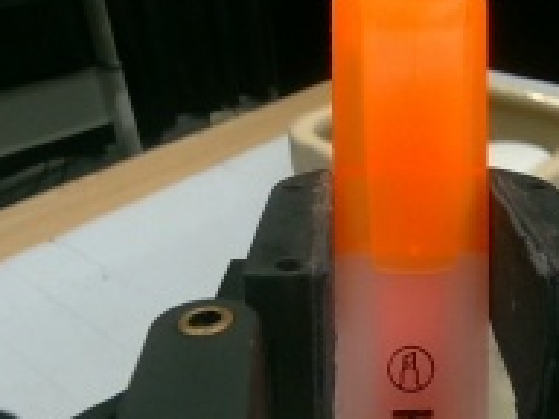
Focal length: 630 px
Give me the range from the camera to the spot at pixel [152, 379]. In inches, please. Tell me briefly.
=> Approximately 2.6 inches.
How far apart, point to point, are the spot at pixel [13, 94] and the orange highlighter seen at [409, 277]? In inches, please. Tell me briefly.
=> I get 68.2 inches.
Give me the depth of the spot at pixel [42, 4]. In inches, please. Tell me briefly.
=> Its depth is about 66.7 inches.
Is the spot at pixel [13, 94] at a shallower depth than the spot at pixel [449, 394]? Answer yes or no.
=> No
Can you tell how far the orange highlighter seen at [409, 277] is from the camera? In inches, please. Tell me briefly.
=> Approximately 3.7 inches.
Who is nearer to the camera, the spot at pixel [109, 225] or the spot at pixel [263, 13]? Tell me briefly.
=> Looks like the spot at pixel [109, 225].
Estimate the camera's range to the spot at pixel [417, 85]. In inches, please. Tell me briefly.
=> 3.8 inches from the camera.
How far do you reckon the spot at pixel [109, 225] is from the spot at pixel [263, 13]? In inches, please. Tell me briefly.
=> Best guess: 88.0 inches.
